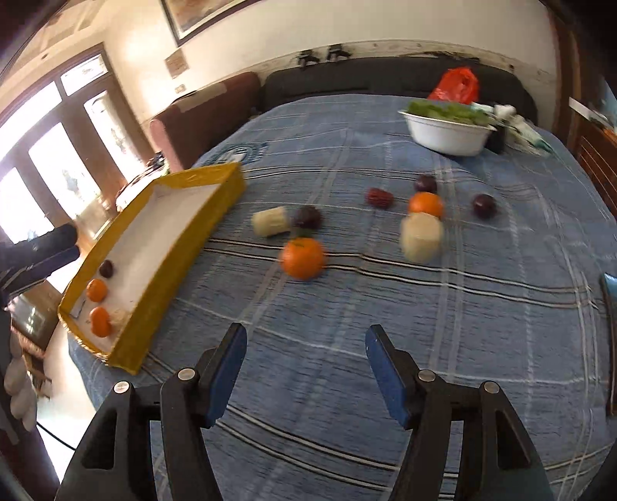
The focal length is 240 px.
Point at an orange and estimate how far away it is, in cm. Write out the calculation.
Pixel: (303, 258)
Edges: (284, 246), (322, 269)
Size in the image = √((322 − 284)² + (269 − 246)²) = 44 px
Physical size ≈ 3.7 cm
Distance = focal length × physical size / size in the image = 240 × 3.7 / 44 = 20.2 cm
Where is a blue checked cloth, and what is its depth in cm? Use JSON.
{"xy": [328, 437], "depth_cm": 12.0}
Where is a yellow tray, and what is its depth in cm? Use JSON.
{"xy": [125, 348], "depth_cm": 16.2}
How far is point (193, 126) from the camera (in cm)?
115.2
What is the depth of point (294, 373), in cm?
15.5
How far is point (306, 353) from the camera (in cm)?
16.2
